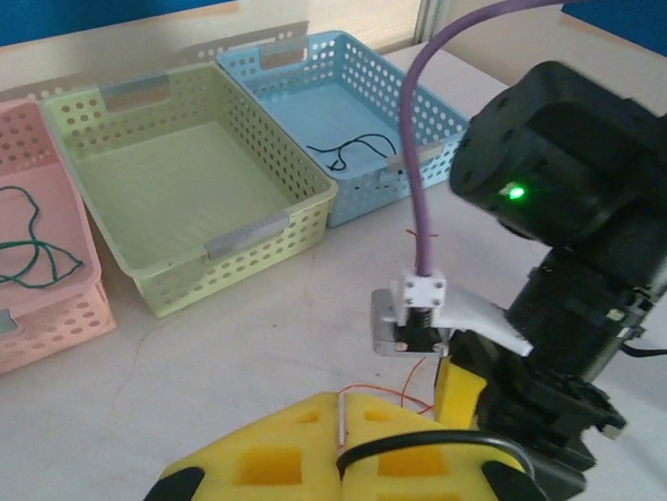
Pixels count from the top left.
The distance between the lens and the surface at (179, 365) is 15.3 in.
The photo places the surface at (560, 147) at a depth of 7.3 in.
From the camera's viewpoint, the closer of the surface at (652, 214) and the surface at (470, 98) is the surface at (652, 214).
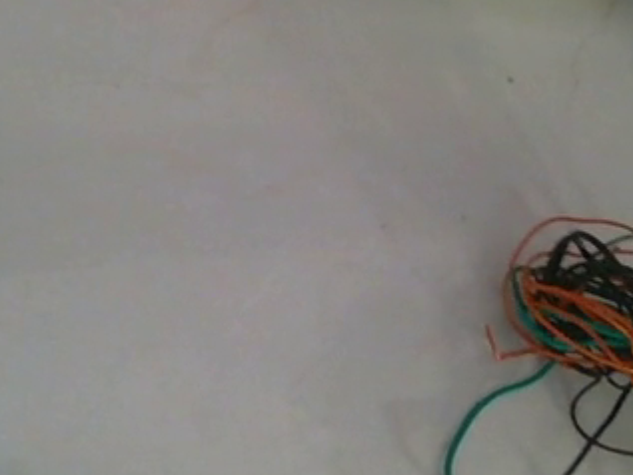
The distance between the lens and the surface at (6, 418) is 10.0 in.
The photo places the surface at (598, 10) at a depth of 16.5 in.
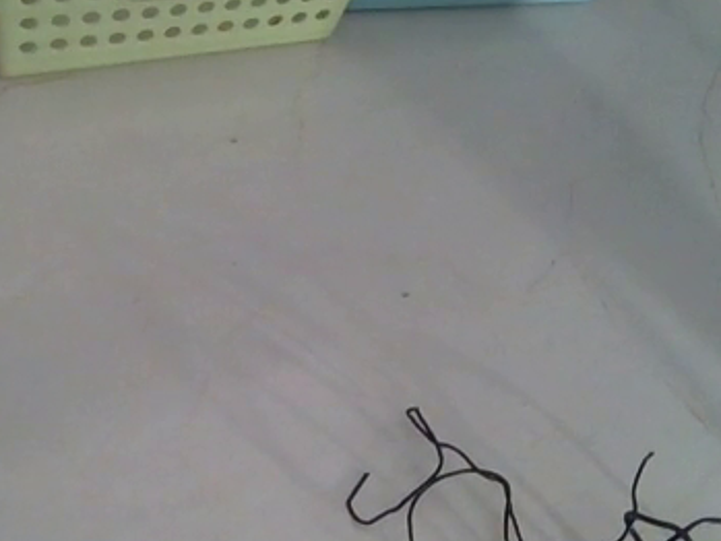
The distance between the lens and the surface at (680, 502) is 16.2 in.
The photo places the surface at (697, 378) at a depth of 18.0 in.
